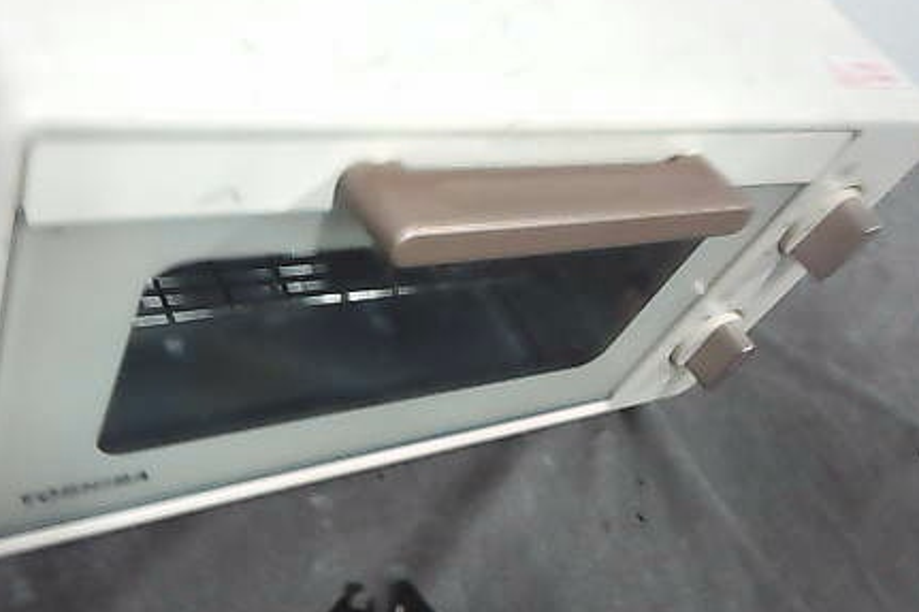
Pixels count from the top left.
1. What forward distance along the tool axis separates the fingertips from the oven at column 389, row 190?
About 11.5 centimeters.
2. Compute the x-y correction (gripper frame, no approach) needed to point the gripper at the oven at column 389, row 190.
Right by 0.2 centimeters and up by 3.4 centimeters.
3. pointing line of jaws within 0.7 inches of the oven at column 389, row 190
No.
